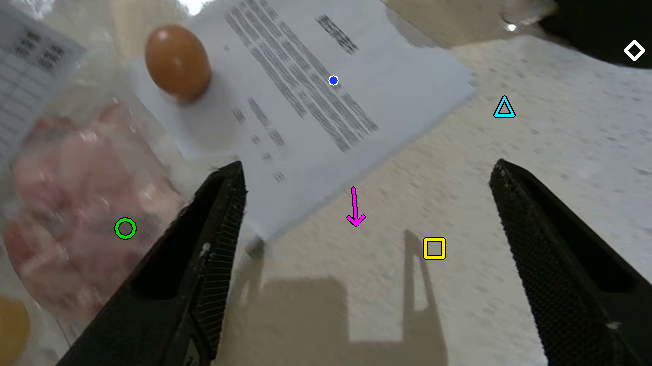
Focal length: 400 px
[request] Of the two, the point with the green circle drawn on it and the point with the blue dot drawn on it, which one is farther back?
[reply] The point with the blue dot drawn on it
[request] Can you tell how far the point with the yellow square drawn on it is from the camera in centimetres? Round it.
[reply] 21 centimetres
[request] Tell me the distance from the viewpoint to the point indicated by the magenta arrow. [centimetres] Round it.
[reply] 23 centimetres
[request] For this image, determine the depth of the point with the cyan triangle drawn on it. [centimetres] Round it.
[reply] 23 centimetres
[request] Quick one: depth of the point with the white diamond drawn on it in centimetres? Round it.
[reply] 21 centimetres
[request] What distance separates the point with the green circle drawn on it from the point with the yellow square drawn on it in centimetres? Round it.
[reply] 17 centimetres
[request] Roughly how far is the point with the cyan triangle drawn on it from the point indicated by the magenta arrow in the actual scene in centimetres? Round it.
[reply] 11 centimetres
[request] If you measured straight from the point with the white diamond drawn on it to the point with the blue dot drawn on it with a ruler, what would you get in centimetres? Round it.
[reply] 17 centimetres
